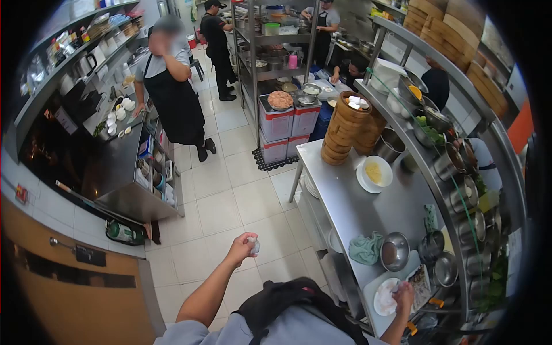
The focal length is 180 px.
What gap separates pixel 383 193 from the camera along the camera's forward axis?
0.817m

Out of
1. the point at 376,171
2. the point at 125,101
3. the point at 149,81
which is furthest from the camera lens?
the point at 125,101

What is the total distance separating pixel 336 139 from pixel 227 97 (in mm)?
1983

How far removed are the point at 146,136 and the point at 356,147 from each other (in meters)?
1.500

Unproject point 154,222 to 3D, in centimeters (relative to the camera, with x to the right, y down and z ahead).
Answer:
(-115.5, 44.8, 145.6)

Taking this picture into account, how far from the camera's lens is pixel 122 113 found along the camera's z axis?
1090mm

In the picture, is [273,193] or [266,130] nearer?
[266,130]

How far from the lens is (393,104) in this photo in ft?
1.746

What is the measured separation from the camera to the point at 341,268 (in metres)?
0.907

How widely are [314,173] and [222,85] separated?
6.491ft

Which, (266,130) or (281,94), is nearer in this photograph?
(281,94)

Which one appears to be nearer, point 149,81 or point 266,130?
point 149,81

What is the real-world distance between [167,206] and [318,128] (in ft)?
5.118

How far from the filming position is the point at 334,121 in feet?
2.301

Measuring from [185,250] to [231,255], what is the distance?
1.173 metres

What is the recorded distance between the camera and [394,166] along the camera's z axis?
893 millimetres

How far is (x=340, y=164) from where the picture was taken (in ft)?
2.897

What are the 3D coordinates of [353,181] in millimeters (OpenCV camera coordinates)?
(445, 25, 862)

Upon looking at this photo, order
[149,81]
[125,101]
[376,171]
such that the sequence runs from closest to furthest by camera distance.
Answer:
[376,171], [149,81], [125,101]

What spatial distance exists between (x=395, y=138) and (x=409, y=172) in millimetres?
241

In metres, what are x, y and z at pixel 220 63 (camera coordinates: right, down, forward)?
(-0.607, -1.424, 1.813)

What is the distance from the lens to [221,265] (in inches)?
19.03

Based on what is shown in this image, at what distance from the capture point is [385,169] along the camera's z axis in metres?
0.798
